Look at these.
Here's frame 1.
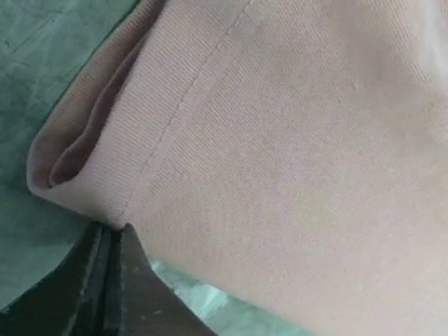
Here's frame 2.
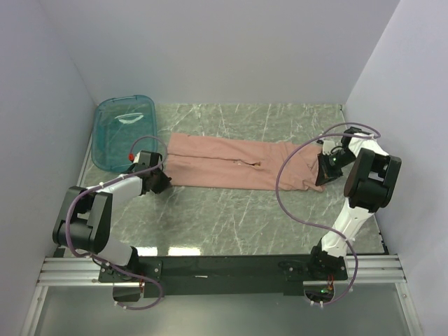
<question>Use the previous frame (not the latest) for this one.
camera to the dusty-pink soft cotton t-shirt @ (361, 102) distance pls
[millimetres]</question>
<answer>around 174 millimeters</answer>
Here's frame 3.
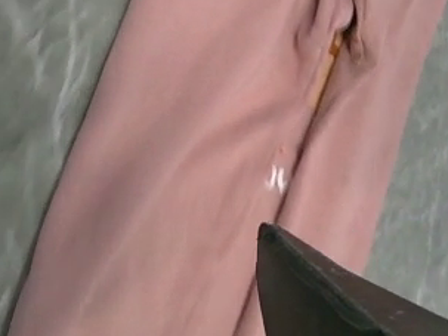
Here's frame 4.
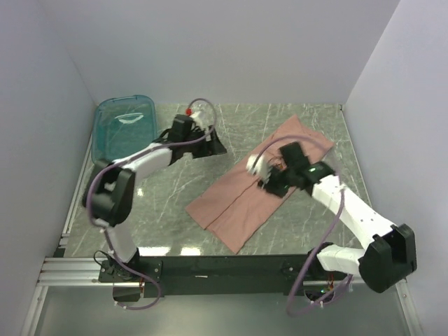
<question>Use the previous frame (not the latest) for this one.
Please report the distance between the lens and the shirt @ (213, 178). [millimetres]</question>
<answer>around 290 millimeters</answer>
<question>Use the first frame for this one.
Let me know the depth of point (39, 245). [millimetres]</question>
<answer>around 142 millimeters</answer>
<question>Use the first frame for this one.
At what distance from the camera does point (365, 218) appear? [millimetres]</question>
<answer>around 201 millimeters</answer>
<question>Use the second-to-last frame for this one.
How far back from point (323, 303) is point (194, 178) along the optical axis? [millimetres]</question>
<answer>around 182 millimeters</answer>
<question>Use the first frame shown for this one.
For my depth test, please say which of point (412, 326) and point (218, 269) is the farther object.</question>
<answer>point (412, 326)</answer>
